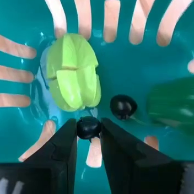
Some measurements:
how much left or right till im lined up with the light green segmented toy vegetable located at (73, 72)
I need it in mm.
left 11
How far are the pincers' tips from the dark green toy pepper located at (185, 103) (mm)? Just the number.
78
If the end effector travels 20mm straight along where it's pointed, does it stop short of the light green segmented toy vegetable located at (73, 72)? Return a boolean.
True
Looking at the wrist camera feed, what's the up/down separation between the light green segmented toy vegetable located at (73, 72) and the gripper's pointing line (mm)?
up 22
